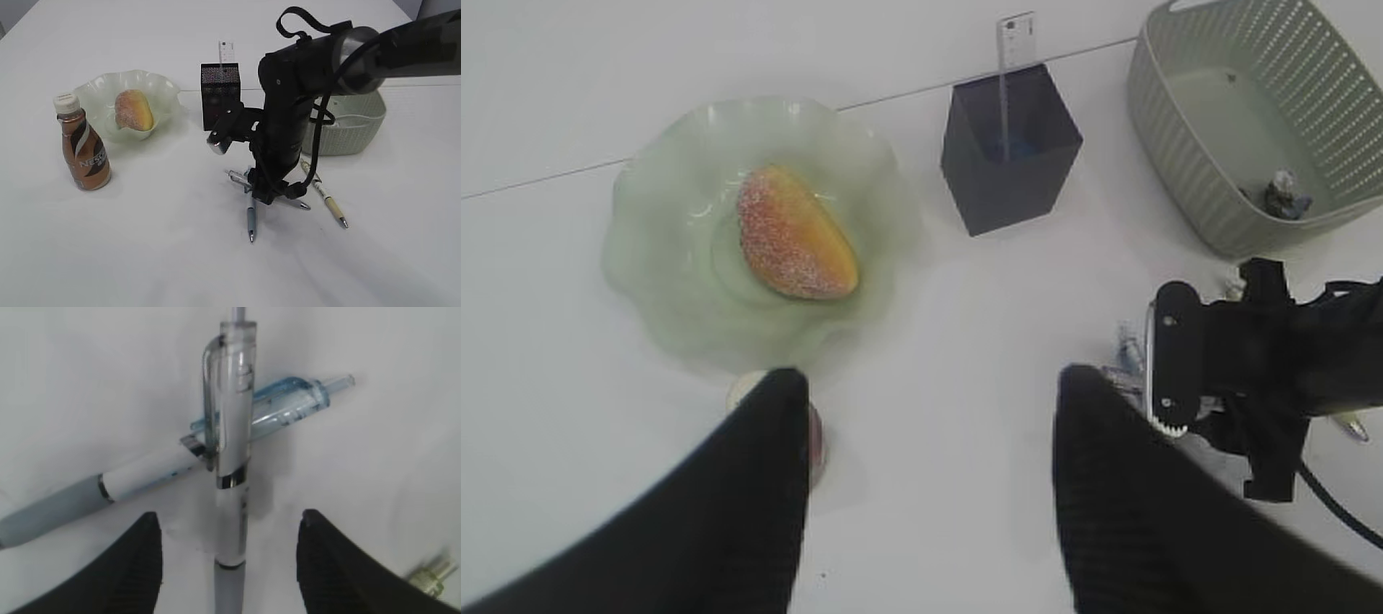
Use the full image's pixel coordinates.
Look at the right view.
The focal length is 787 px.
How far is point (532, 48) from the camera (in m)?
0.69
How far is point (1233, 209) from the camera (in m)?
0.57
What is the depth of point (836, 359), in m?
0.57
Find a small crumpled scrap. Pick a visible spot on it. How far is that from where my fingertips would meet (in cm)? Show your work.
Where the fingertips would meet: pixel (934, 423), depth ≈ 12.0 cm
Small crumpled scrap: pixel (1284, 195), depth ≈ 62.5 cm
Ahead = object depth − fingertip depth = 62.5 − 12.0 = 50.5 cm
Right of the fingertips ≈ 28.4 cm
Down from the fingertips ≈ -4.8 cm
Straight-line distance = √(ahead² + right² + down²) = √(50.5² + 28.4² + (-4.8)²) = 58.1 cm
